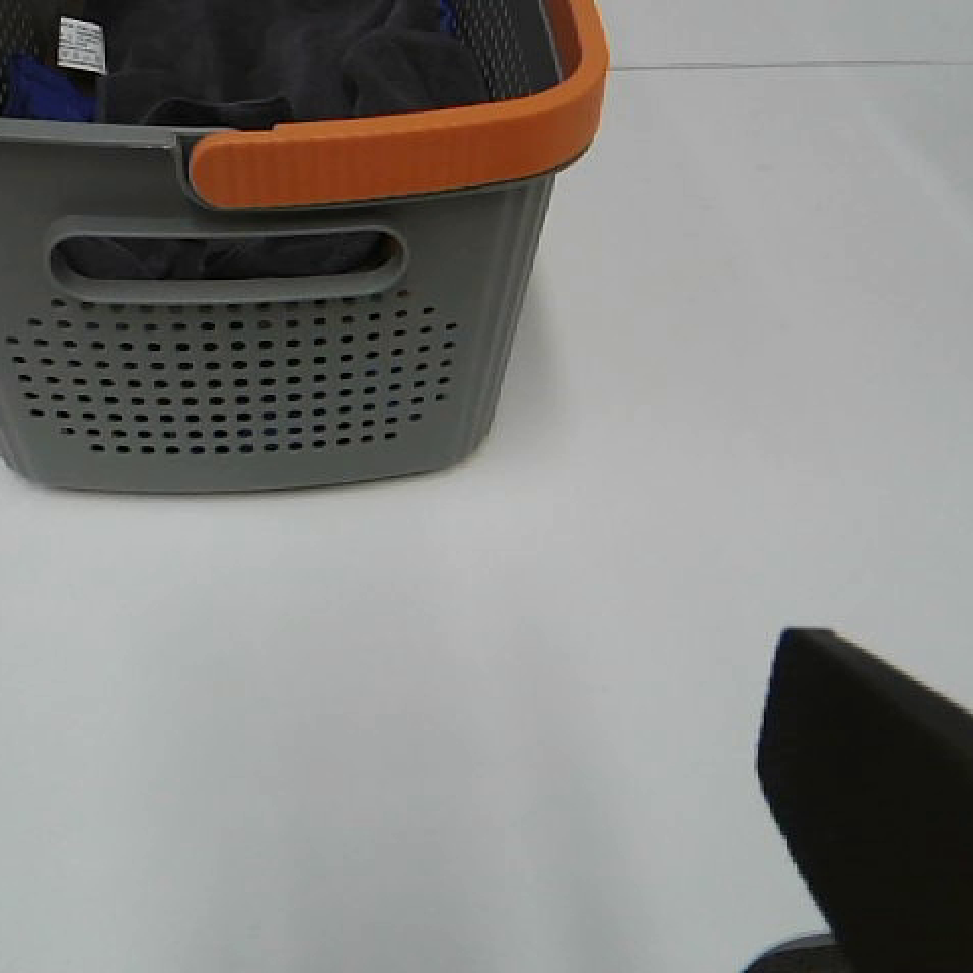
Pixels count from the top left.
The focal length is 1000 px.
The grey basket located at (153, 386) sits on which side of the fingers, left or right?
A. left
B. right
A
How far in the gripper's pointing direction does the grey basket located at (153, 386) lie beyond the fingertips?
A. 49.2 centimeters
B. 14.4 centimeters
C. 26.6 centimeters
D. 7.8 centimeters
C
